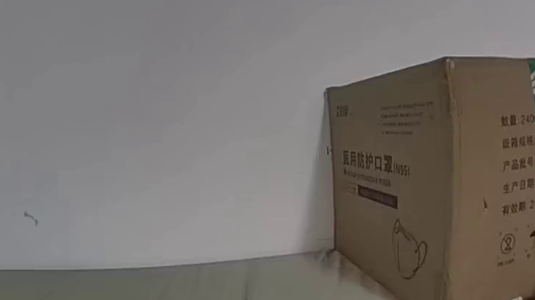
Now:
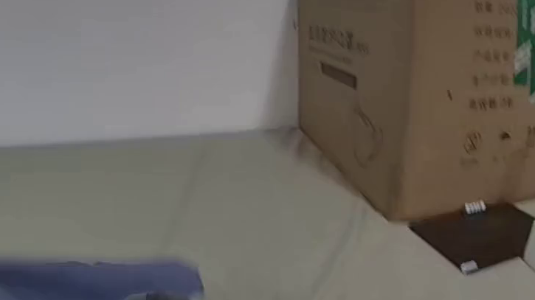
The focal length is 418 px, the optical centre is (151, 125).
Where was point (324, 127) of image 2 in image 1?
[363, 246]
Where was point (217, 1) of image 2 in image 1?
[256, 132]
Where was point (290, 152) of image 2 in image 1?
[333, 274]
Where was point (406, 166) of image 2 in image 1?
[451, 274]
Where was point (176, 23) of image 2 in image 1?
[218, 154]
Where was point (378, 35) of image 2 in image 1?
[417, 158]
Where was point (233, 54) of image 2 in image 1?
[271, 182]
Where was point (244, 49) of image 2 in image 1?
[282, 177]
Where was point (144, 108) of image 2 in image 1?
[186, 235]
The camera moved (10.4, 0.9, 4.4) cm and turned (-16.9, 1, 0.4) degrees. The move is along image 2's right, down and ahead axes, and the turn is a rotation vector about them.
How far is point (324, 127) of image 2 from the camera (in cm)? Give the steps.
Same point in image 1: (363, 246)
Lens distortion: too large to triangulate
Depth by eye: about 98.5 cm
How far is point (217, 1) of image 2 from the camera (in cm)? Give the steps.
Same point in image 1: (256, 132)
Lens distortion: small
With the camera's turn undone = (256, 132) rotated by (16.9, -1, -0.4) degrees = (252, 5)
Parallax in x = 252 - 217 = 35 px
Pixels from centre = 252 - 151 = 101 px
Depth = (focal length * move right - pixels from centre * move ahead) / parallax = (418 * 10.4 - 101 * 4.4) / 35 = (4347.2 - 444.4) / 35 = 3902.8 / 35 = 111.5 cm
